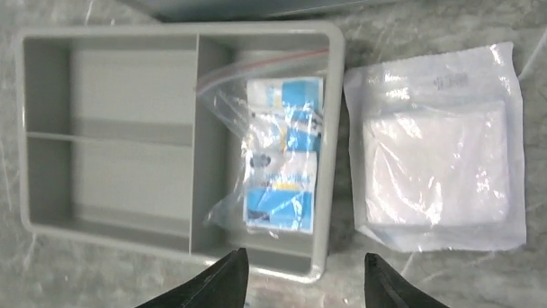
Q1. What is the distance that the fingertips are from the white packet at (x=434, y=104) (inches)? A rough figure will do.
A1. 5

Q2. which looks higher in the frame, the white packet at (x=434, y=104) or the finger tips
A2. the white packet at (x=434, y=104)

